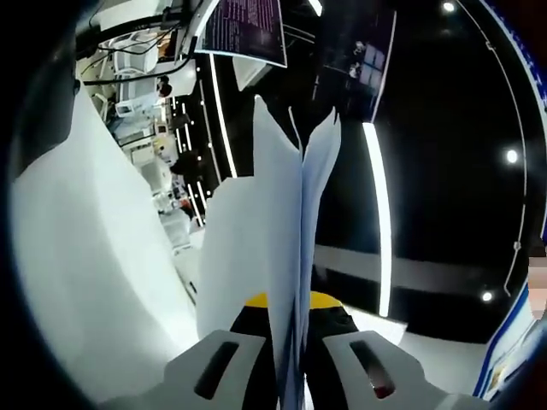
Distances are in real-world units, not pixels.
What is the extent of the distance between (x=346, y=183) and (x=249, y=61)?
258.5 cm

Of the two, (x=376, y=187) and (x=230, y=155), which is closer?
(x=376, y=187)

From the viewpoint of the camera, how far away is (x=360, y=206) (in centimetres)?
233.7

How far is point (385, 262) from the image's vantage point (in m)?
1.928

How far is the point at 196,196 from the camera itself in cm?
626.6

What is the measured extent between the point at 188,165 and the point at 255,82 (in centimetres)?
188.3

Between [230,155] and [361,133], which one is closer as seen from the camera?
[361,133]

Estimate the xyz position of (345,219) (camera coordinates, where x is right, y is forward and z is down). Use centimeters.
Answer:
(82.9, 257.6, 20.0)

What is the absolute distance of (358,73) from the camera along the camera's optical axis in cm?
46.5

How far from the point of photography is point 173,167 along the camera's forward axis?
206.2cm

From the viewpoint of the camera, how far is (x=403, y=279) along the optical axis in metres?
1.998

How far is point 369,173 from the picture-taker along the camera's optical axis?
2089mm

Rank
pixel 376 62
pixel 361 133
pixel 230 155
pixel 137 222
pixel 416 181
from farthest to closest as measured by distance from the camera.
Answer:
1. pixel 230 155
2. pixel 361 133
3. pixel 416 181
4. pixel 376 62
5. pixel 137 222

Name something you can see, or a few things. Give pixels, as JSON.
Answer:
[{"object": "papers", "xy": [273, 231]}]

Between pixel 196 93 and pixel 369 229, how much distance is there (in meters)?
6.571

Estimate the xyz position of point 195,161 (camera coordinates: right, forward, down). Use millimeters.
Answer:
(-1581, 2659, -746)

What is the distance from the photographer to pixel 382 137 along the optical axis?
1.788 m

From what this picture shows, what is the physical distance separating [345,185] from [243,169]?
2517mm
